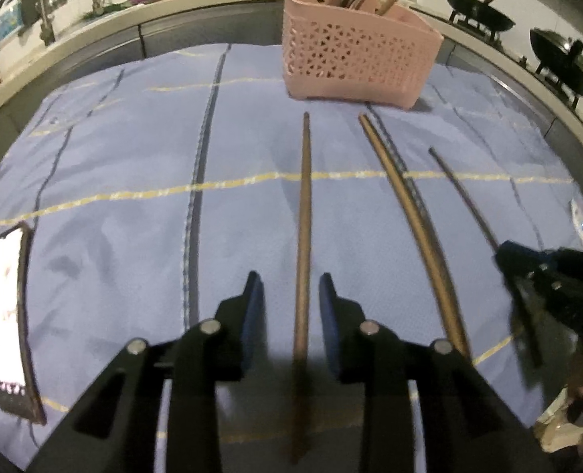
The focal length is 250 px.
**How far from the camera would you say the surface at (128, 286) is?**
I'd say 11.8 cm.

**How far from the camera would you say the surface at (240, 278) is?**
I'd say 13.1 cm.

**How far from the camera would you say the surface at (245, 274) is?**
I'd say 13.2 cm.

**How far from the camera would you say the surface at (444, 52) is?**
I'd say 48.5 cm.

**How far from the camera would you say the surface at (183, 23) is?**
I'd say 37.2 cm.

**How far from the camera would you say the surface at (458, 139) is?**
I'd say 22.5 cm.

